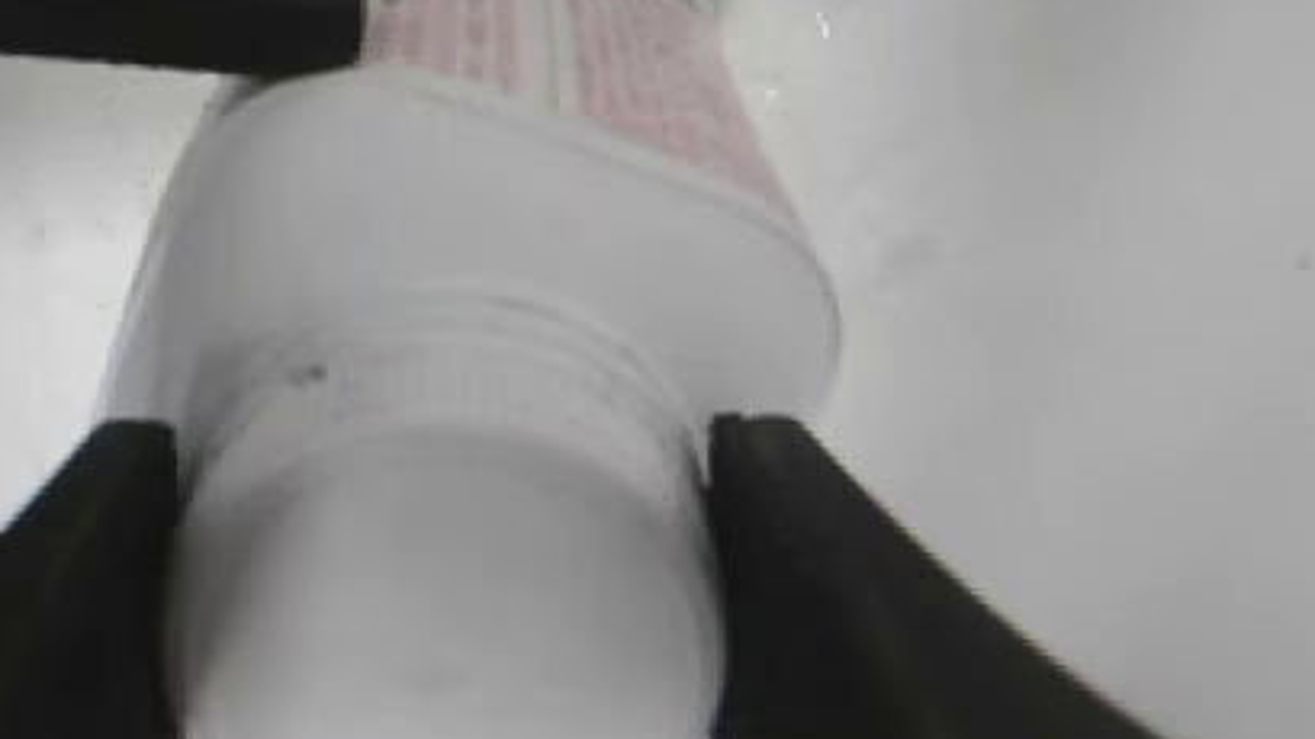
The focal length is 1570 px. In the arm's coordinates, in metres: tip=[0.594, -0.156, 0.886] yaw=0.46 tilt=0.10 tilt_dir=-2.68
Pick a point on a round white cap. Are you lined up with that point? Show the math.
Round white cap: pixel (442, 637)
Going straight down, the gripper lands at: (448, 542)
Error right in the image ~ 0.001 m
Error up in the image ~ 0.004 m
Image right, in the arm's axes = (cos(yaw), sin(yaw)) = (cos(0.46), sin(0.46)) = (0.896, 0.444)
Image up, in the arm's axes = (-sin(yaw), cos(yaw)) = (-0.444, 0.896)
Move = error right * image right + error up * image up = 0.001 * (0.896, 0.444) + 0.004 * (-0.444, 0.896) = (-0.001, 0.004) m
Target = tip + move = (0.594, -0.156) + (-0.001, 0.004) = (0.593, -0.152) m
Length of the move = sqrt((-0.001)**2 + 0.004**2) = 0.004 m
Lined up (within 0.02 m)? 0.004 < 0.02, so yes
